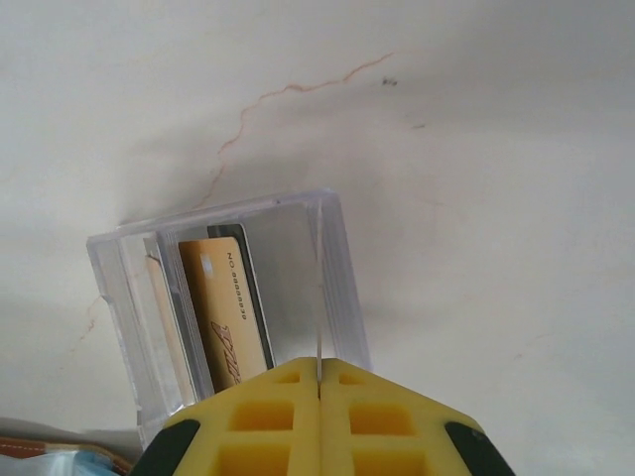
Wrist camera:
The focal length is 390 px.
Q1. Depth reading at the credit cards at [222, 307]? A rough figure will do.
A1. 6 inches.

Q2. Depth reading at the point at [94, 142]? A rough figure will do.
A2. 7 inches.

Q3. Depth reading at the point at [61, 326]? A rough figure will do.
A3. 8 inches.

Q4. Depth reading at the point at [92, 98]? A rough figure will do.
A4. 7 inches.

